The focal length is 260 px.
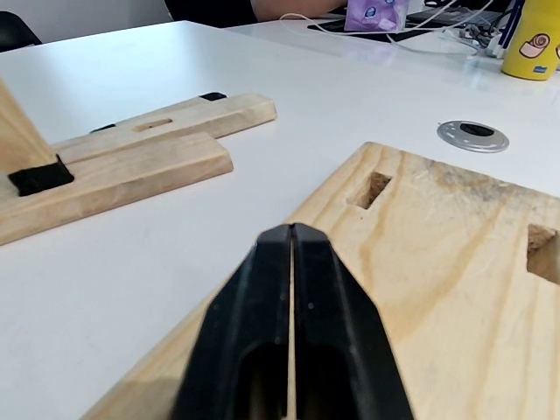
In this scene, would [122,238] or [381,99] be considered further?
[381,99]

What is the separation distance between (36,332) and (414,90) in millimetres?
410

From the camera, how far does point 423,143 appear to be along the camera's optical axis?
0.23 m

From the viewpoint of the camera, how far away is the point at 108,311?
0.399ft

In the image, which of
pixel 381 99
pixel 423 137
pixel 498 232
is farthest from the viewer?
pixel 381 99

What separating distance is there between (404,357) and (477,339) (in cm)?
2.7

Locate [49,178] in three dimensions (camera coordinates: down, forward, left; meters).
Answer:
(-0.027, 0.161, 0.142)

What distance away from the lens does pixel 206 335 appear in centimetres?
5.9

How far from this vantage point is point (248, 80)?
1.180 feet

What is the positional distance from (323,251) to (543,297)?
0.09m

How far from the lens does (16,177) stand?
15.4 centimetres

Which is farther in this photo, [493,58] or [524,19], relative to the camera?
[493,58]

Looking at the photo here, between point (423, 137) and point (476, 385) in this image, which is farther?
point (423, 137)

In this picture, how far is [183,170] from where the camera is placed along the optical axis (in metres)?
0.18

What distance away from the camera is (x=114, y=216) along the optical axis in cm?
16.7

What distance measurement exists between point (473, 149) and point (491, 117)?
9.1 cm

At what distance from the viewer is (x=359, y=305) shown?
2.54 inches

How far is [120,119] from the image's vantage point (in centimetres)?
26.9

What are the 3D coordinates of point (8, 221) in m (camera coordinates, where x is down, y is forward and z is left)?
(-0.001, 0.145, 0.152)

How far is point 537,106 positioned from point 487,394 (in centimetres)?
37.9

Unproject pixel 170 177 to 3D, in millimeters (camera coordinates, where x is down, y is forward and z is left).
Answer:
(-32, 182, 78)

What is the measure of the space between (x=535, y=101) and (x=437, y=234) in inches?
13.41

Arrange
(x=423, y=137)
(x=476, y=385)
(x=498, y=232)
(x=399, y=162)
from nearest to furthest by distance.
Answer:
(x=476, y=385) < (x=498, y=232) < (x=399, y=162) < (x=423, y=137)
